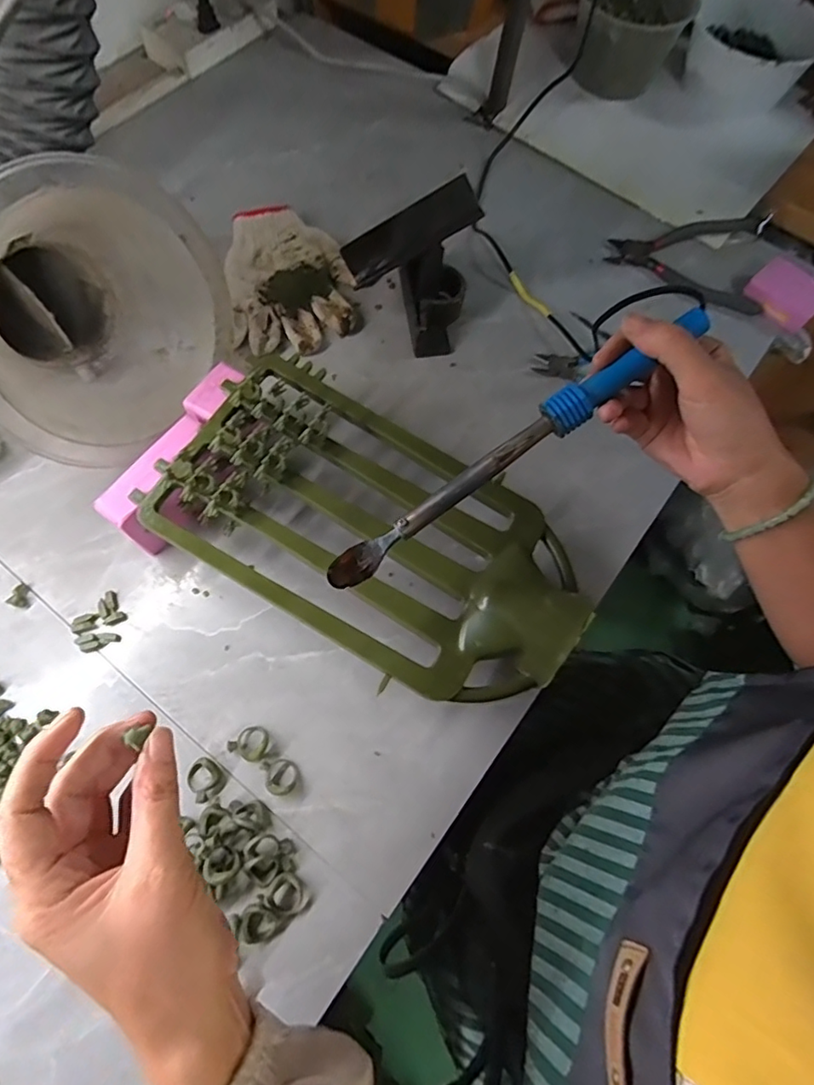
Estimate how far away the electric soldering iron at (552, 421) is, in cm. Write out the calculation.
Edge pixels: (327, 583), (704, 312)
Real size across the view ≈ 30.1 cm
Apparent size = √((704 − 327)² + (583 − 312)²) = 464 px
Focal length ≈ 550 px
Distance from the camera = focal length × real size / apparent size = 550 × 30.1 / 464 = 35.7 cm
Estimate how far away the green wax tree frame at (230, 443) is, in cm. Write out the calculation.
Edge pixels: (199, 428), (569, 654)
Real size across the view ≈ 33.7 cm
Apparent size = √((569 − 199)² + (654 − 428)²) = 434 px
Distance from the camera = focal length × real size / apparent size = 550 × 33.7 / 434 = 42.7 cm
